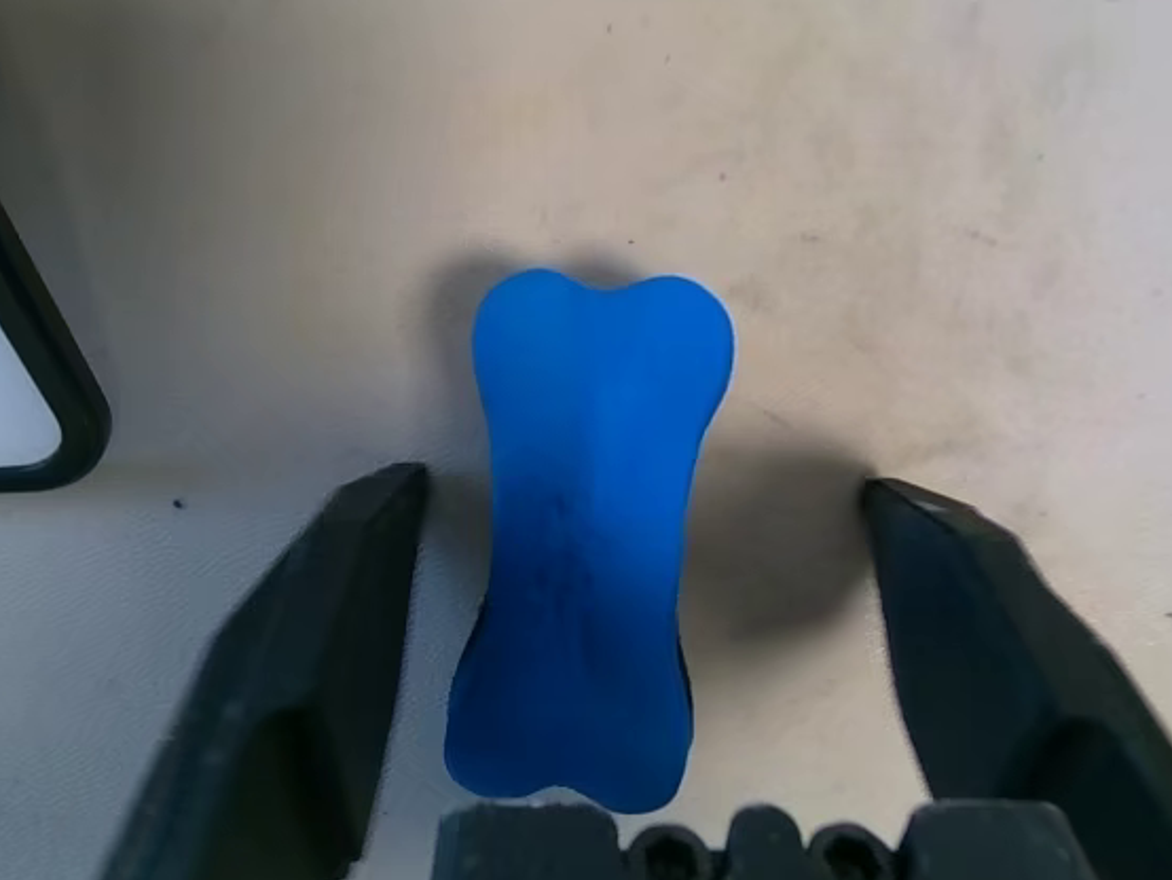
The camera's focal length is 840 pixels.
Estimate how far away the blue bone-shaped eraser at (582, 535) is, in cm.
11.4
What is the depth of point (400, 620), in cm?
11.2
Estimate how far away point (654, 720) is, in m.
0.114
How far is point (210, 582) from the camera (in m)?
0.130
